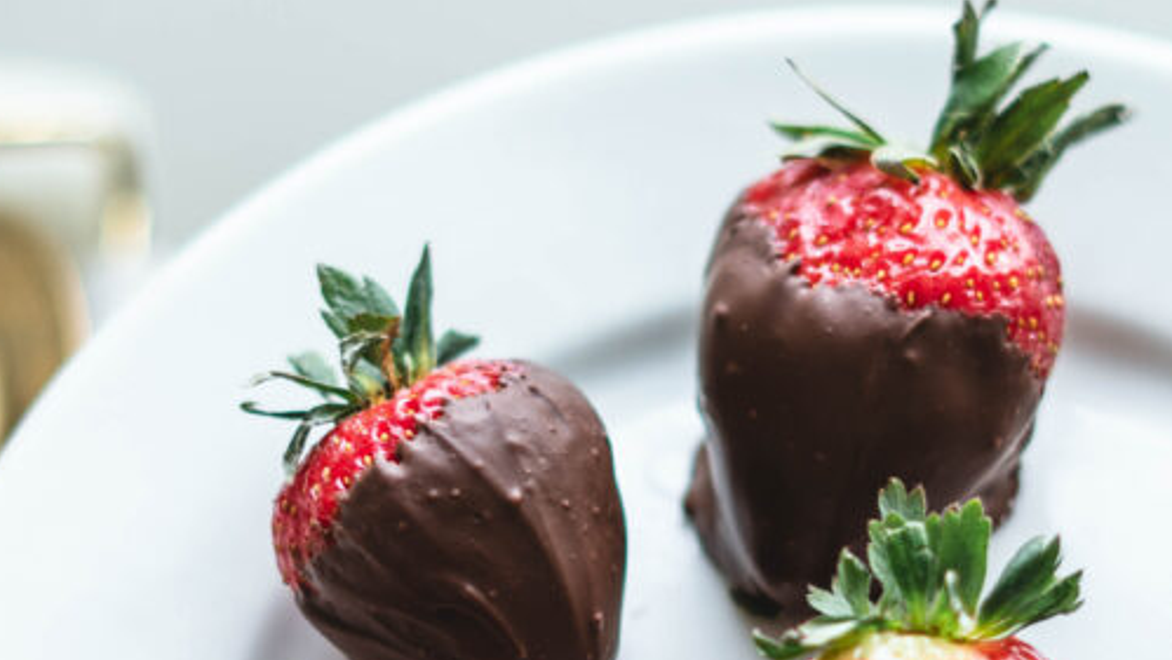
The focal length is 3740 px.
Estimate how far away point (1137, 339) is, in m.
0.42
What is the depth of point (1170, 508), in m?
0.41
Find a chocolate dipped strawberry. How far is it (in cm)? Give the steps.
Position in the image: (879, 322)
Edges: (733, 588), (1029, 45)
Size in the image = sqrt((1029 - 733)^2 + (588 - 45)^2) = 618 px
Physical size ≈ 6.3 cm
Distance from the camera = focal length * physical size / size in the image = 3740 * 6.3 / 618 = 38.1 cm
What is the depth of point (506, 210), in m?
0.42
